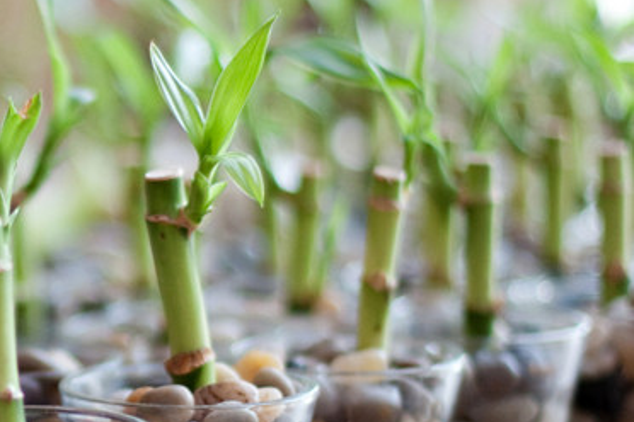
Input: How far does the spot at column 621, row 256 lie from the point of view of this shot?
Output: approximately 88.0 centimetres
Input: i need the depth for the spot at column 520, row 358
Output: approximately 80.4 centimetres
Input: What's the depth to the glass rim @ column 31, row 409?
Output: approximately 68.5 centimetres
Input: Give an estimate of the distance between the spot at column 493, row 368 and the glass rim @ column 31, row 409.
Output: approximately 19.1 centimetres
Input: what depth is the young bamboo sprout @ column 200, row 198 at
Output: approximately 69.6 centimetres
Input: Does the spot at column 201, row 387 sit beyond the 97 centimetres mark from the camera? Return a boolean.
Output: false
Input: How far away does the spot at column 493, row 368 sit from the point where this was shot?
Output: approximately 80.2 centimetres
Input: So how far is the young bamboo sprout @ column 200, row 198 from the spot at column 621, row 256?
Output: approximately 24.7 centimetres
